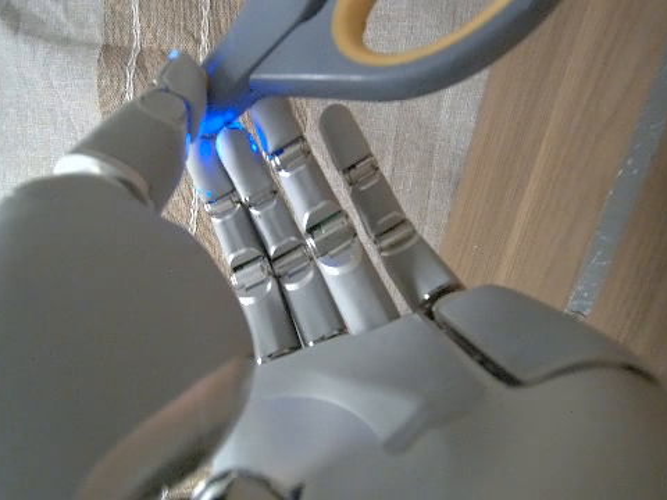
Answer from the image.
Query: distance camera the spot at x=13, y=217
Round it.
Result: 4 cm
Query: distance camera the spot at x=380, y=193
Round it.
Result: 13 cm
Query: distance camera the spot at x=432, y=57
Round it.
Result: 7 cm
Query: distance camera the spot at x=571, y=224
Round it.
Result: 25 cm
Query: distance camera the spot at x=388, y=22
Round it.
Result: 44 cm
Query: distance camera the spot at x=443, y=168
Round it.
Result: 47 cm
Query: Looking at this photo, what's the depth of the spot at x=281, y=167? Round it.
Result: 12 cm
